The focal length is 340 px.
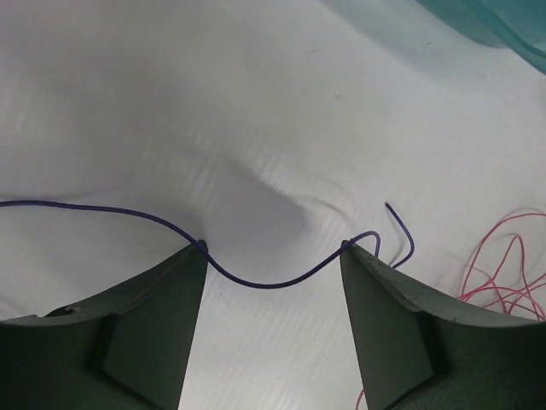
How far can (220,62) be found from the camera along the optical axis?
13.6 cm

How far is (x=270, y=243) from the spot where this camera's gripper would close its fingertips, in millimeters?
16

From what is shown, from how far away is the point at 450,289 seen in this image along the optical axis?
0.219 m

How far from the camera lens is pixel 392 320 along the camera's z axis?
0.272 feet

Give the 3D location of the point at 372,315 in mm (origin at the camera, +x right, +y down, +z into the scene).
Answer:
(32, 30, 100)

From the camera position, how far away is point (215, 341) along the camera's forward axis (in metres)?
0.168

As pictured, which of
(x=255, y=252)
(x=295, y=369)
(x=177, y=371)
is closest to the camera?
(x=177, y=371)

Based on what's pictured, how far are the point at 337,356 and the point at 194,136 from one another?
150mm

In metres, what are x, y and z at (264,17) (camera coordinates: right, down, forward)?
(0.000, -0.081, 0.138)

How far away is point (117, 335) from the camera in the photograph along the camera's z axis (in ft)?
0.228

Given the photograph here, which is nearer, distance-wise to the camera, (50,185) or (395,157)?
(50,185)

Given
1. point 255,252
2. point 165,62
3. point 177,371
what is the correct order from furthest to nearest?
point 255,252 → point 165,62 → point 177,371

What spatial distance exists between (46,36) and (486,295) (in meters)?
0.289

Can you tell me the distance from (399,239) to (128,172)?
0.488 feet

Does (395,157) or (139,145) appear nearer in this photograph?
(139,145)

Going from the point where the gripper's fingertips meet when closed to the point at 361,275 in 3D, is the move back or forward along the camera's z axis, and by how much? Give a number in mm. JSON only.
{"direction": "back", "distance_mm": 37}

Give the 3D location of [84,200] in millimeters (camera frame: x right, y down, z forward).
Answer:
(-71, -5, 132)

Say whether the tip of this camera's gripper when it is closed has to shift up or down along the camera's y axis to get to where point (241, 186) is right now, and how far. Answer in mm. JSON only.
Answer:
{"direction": "up", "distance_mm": 29}

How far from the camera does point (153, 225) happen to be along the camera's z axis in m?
0.143

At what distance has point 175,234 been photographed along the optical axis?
0.147 meters

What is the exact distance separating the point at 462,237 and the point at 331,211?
4.05 inches

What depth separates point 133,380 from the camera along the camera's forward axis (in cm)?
7.7

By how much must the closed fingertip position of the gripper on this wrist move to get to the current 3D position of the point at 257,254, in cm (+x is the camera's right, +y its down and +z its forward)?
(-0.2, 0.3, 1.4)

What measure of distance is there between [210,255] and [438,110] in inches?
5.70

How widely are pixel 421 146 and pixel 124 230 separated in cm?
15.7

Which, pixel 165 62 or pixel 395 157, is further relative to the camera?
pixel 395 157

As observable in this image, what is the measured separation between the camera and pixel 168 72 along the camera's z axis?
131 mm
